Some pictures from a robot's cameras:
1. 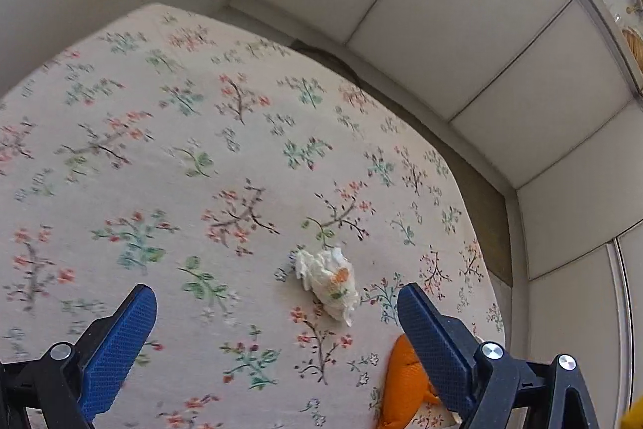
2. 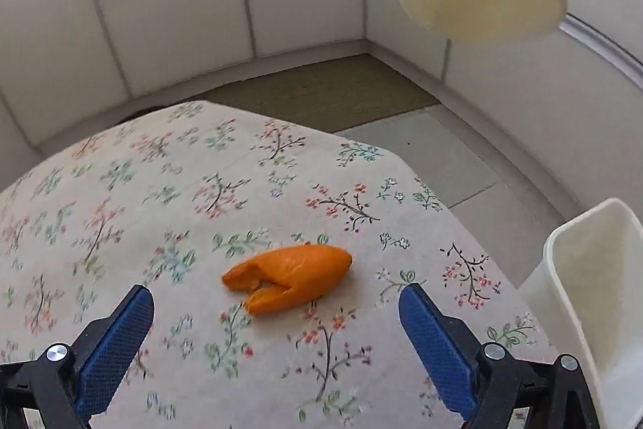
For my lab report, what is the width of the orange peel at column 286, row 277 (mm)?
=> approximately 39 millimeters
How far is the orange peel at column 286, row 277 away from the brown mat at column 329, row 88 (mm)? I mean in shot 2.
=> approximately 784 millimeters
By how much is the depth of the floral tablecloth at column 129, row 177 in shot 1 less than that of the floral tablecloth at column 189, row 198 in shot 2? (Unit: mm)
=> 57 millimeters
